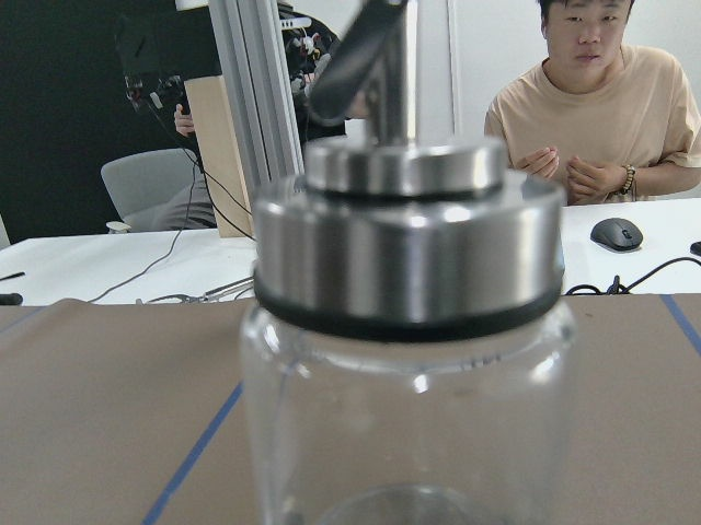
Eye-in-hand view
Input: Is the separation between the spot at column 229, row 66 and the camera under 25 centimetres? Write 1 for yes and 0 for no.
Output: 0
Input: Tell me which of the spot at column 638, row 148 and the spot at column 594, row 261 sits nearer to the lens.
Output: the spot at column 594, row 261
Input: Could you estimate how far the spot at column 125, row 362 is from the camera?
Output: around 54.0 centimetres
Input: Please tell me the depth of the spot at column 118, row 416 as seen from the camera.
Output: around 45.1 centimetres
